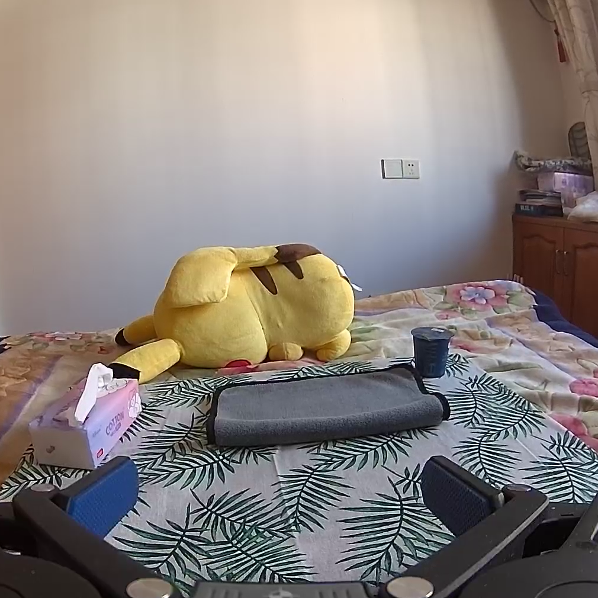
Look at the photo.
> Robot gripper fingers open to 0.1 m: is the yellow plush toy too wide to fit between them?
yep
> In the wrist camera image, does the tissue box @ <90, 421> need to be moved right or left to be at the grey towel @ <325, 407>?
right
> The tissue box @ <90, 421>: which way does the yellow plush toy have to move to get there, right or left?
left
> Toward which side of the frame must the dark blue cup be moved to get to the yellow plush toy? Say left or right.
left
